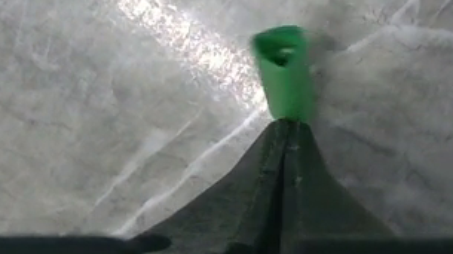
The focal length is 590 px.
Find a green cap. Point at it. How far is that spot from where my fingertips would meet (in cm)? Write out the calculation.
Where the fingertips would meet: pixel (287, 137), depth: about 14.9 cm
Green cap: pixel (284, 70), depth: about 14.6 cm
Ahead = object depth - fingertip depth = 14.6 - 14.9 = -0.3 cm
Right of the fingertips: about -0.1 cm
Down from the fingertips: about -1.7 cm
Total distance = sqrt(ahead^2 + right^2 + down^2) = sqrt((-0.3)^2 + (-0.1)^2 + (-1.7)^2) = 1.7 cm
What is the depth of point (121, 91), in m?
0.170
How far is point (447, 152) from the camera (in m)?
0.154
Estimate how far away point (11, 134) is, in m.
0.180
